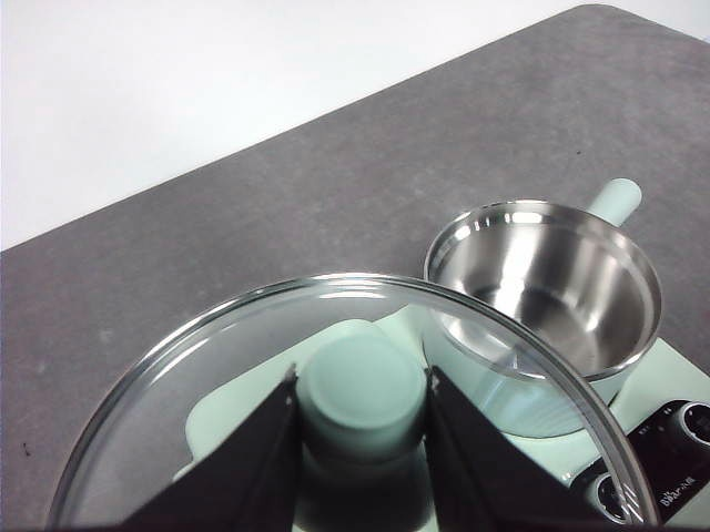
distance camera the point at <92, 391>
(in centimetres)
47.4
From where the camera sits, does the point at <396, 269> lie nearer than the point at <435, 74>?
Yes
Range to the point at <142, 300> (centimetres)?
54.1
